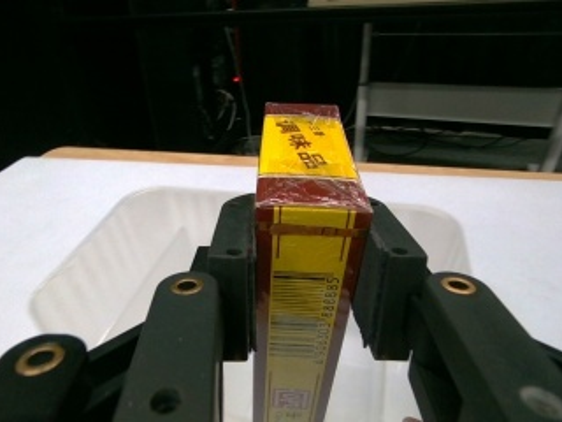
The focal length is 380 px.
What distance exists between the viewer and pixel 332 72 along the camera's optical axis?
1.887 metres

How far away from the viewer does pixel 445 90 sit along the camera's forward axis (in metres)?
1.615

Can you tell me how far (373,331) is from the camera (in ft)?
0.275

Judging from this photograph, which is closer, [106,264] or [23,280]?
[106,264]

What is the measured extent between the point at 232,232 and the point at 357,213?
2.8cm

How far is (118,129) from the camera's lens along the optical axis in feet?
5.164

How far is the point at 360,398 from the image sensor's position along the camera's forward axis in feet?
0.794

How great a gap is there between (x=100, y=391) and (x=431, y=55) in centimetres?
191.6

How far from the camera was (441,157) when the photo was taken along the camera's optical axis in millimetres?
1923

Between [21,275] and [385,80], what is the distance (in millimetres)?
1776

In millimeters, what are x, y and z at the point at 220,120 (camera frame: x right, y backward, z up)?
(-319, -1994, 475)

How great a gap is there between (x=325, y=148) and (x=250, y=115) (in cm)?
205.9

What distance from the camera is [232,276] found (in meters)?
0.076

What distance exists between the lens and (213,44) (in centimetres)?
194.9

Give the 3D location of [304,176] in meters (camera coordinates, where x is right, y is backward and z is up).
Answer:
(0.006, -0.093, 0.008)

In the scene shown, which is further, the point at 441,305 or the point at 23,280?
the point at 23,280

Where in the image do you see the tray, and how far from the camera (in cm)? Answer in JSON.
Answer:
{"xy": [132, 238], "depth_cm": 29.0}

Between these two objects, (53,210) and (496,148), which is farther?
(496,148)
